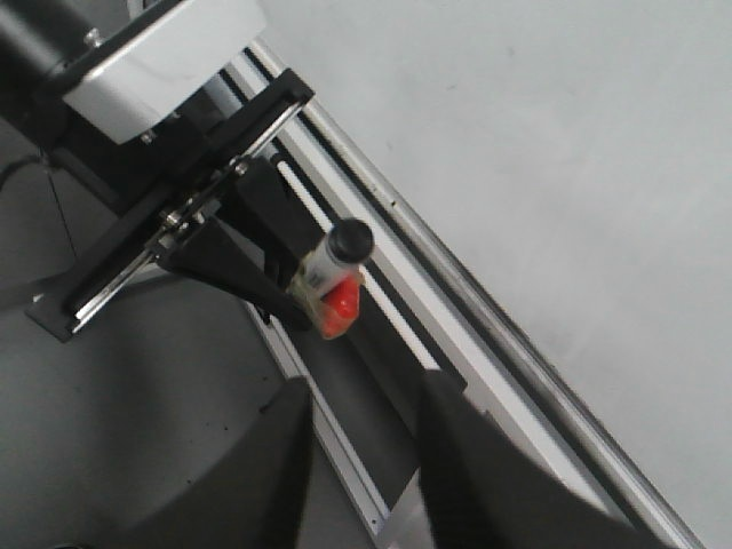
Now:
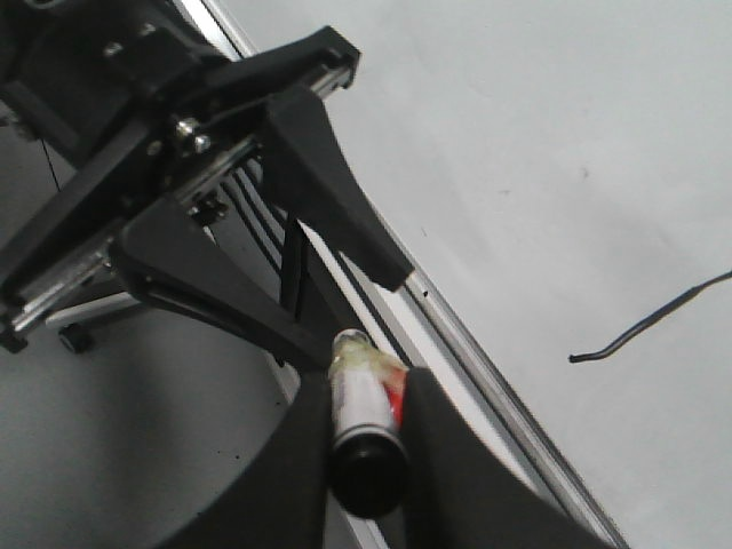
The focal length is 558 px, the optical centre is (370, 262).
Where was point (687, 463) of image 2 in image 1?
[605, 290]
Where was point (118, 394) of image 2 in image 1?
[109, 373]
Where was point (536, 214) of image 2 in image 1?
[478, 100]
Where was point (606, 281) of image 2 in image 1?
[534, 146]
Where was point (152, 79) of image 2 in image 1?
moved
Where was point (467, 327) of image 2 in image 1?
[429, 225]
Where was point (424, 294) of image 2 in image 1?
[392, 204]
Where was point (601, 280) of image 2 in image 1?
[530, 146]
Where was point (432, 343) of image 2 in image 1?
[402, 254]
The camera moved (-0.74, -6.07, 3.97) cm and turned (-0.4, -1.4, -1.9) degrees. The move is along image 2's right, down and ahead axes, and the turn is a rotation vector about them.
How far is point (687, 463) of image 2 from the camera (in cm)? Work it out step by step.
Match in image 1: (605, 290)
Lens distortion: small
With the camera's turn undone = (605, 290) rotated by (0.4, 1.4, 1.9) degrees = (620, 294)
Disparity in y = 294 - 463 = -169 px
Pixels from centre = 294 - 262 = 32 px
Depth = (focal length * move down - pixels from centre * move ahead) / disparity = (558 * (-6.07) - 32 * 3.97) / (-169) = (-3387.06 - 127.04) / (-169) = -3514.1 / (-169) = 20.8 cm
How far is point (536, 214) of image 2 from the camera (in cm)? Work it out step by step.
Match in image 1: (478, 100)
Lens distortion: small
With the camera's turn undone = (478, 100) rotated by (0.4, 1.4, 1.9) degrees = (498, 99)
Disparity in y = 99 - 214 = -115 px
Pixels from centre = 99 - 262 = -163 px
Depth = (focal length * move down - pixels from centre * move ahead) / disparity = (558 * (-6.07) - (-163) * 3.97) / (-115) = (-3387.06 - (-647.11)) / (-115) = -2739.95 / (-115) = 23.8 cm
